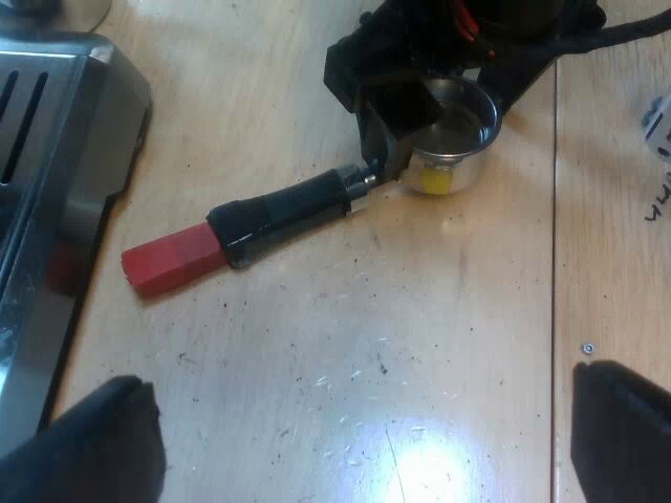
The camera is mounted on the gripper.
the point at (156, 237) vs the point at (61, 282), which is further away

the point at (156, 237)

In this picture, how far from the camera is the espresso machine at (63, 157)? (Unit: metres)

around 0.310 meters

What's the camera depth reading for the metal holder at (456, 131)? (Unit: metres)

around 0.350 meters

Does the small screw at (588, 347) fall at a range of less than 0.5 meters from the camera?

yes

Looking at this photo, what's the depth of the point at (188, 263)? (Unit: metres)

around 0.318 meters

